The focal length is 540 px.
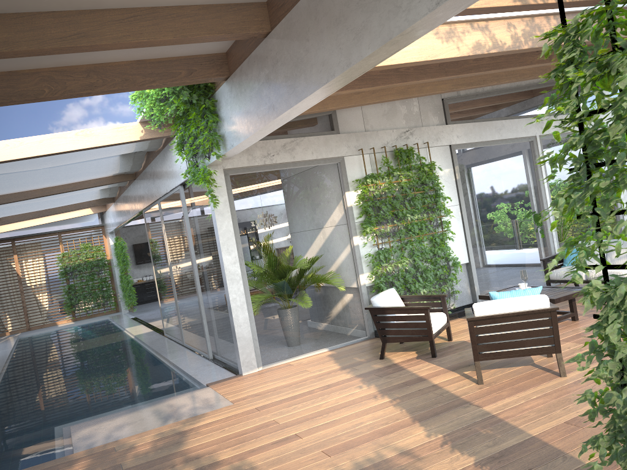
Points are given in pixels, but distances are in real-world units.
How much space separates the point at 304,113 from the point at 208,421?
3.92m

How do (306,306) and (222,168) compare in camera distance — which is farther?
(306,306)

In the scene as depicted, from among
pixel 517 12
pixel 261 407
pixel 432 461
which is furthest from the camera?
pixel 517 12

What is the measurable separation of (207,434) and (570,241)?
3.79 m

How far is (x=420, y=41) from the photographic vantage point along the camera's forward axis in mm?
5697

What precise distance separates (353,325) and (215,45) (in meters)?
4.23

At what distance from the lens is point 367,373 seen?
6087 millimetres

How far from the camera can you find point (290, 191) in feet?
24.4

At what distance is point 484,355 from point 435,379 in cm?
61

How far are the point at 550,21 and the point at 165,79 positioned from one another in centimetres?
462

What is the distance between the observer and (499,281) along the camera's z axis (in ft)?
29.6

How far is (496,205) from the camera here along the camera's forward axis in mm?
9088

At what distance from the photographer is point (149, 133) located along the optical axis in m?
7.88

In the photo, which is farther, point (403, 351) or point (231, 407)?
point (403, 351)

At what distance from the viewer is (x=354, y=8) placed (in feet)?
11.3

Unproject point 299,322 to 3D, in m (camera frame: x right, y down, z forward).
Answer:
(-0.19, 1.19, 7.38)

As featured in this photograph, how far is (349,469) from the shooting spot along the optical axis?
3.78m

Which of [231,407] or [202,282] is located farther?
[202,282]

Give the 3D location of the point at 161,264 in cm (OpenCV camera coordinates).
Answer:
(-300, 57, 1072)

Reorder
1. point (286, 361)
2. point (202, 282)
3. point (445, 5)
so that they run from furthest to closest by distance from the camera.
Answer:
1. point (202, 282)
2. point (286, 361)
3. point (445, 5)

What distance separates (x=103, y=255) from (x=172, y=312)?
9671mm

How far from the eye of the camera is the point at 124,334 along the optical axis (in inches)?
528

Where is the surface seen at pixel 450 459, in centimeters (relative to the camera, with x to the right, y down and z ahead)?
(92, 152, 367)
